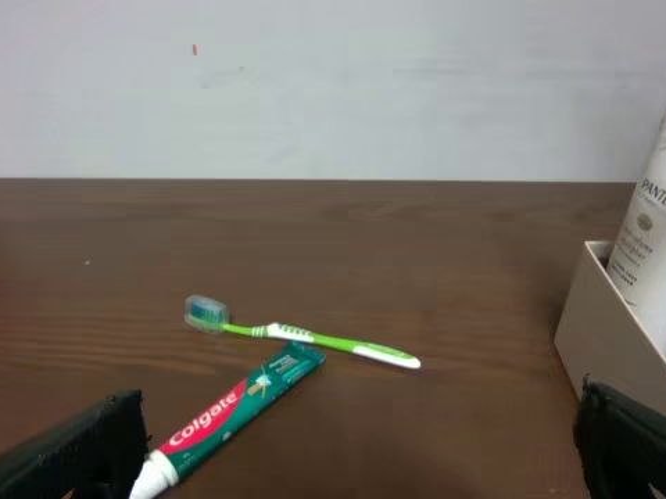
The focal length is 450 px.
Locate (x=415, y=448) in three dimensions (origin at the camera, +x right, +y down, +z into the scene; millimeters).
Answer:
(51, 122, 272)

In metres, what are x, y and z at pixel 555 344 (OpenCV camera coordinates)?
(0.171, 0.073, 0.338)

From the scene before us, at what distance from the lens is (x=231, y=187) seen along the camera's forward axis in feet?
2.01

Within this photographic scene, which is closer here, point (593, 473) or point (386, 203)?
point (593, 473)

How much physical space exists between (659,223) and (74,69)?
63.8 centimetres

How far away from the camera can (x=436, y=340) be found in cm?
35.2

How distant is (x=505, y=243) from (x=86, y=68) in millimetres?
545

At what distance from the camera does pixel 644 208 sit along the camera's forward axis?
239mm

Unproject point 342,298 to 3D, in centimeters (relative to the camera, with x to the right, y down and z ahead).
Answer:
(0.8, 4.4, 40.1)

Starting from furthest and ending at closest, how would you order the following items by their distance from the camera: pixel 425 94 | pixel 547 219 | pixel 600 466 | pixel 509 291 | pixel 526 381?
pixel 425 94 → pixel 547 219 → pixel 509 291 → pixel 526 381 → pixel 600 466

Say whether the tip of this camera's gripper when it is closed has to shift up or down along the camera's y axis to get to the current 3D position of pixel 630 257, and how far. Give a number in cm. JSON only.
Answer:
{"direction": "up", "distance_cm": 3.0}

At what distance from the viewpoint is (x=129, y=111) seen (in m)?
0.59

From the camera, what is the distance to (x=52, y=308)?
1.315ft

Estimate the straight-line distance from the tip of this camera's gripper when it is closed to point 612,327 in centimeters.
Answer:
22.0

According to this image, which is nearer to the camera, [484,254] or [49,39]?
[484,254]

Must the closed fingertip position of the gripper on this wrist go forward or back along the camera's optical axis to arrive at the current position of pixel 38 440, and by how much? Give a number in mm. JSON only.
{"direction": "back", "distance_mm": 23}

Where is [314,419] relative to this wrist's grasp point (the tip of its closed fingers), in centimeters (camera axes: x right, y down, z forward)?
(-1.5, 7.6, 19.8)

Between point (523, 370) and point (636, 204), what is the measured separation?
0.14 meters

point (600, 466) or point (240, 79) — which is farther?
point (240, 79)

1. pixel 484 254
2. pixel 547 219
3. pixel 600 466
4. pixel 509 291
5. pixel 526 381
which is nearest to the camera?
pixel 600 466

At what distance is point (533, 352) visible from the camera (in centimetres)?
33.6

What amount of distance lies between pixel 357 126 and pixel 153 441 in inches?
17.04

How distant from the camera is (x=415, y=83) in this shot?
547mm

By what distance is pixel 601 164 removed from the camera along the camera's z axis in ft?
1.91

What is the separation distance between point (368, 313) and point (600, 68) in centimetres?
41.8

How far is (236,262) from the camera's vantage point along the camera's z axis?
45.5 centimetres

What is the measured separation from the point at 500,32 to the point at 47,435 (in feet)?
1.87
